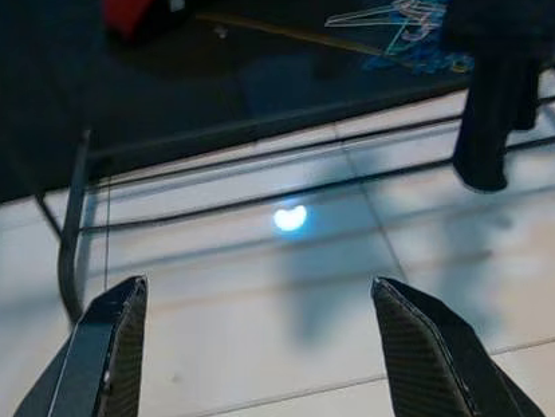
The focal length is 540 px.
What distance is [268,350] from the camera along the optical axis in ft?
2.946

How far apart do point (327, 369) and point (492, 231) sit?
405 mm

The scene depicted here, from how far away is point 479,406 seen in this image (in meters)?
0.078

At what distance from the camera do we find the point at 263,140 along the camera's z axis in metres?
1.276

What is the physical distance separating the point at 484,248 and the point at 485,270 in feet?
0.156

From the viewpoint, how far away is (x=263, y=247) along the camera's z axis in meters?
1.050

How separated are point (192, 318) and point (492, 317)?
49.6 centimetres

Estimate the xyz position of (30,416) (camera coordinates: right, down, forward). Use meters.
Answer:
(-0.034, 0.029, 0.072)

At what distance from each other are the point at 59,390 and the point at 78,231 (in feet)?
3.176

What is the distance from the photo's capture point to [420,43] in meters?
1.444

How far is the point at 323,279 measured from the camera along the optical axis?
3.232ft

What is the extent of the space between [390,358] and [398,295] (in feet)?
0.046

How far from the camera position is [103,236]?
3.668 ft

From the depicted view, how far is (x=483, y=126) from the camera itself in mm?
767

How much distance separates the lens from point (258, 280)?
3.262 feet

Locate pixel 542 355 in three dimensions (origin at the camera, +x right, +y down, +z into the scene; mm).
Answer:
(397, 223, 862)

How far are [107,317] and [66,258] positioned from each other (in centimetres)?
90.0

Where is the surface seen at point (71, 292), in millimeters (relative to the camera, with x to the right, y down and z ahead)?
(-360, 147, 913)
